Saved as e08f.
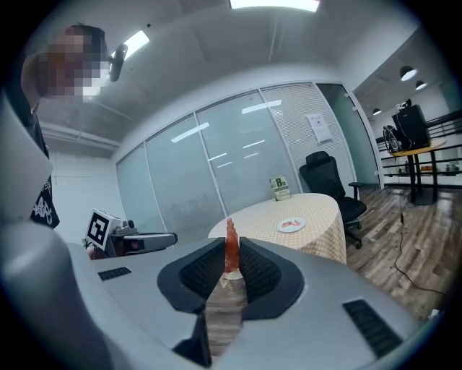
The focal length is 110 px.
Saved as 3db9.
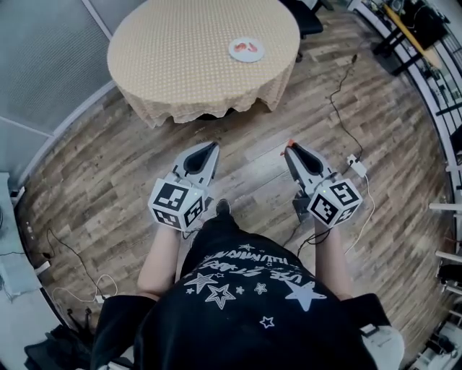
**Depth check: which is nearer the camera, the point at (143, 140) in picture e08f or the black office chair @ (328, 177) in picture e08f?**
the black office chair @ (328, 177) in picture e08f

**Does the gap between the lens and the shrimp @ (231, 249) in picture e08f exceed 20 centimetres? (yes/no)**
no

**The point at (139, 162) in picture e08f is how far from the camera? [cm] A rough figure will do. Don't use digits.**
one hundred sixty-seven centimetres

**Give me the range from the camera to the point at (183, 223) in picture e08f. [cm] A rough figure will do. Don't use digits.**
one hundred fifty-six centimetres

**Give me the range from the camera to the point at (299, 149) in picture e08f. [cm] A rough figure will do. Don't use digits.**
one hundred thirty-five centimetres

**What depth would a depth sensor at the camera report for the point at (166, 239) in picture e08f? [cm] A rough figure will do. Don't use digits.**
nineteen centimetres

